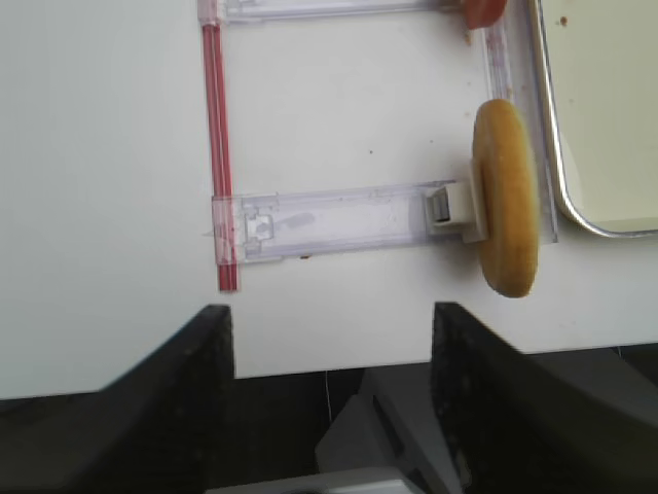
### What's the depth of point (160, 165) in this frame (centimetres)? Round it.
29 cm.

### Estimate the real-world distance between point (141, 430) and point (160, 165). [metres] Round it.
0.24 m.

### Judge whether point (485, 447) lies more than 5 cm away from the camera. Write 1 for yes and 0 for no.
1

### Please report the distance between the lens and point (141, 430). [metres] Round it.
0.07 m.

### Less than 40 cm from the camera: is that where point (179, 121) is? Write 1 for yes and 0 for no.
1

